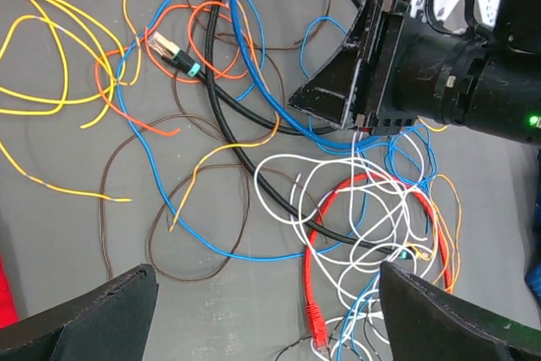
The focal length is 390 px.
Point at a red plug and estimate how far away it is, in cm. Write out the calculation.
Position in the image: (314, 315)
Edges: (311, 303), (324, 348)
Apparent size = √((324 − 311)² + (348 − 303)²) = 47 px
Actual size ≈ 4.1 cm
Distance = focal length × actual size ÷ apparent size = 390 × 4.1 ÷ 47 = 34.0 cm
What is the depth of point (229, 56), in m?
0.348
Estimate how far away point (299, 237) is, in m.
0.357
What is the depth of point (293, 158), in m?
0.367
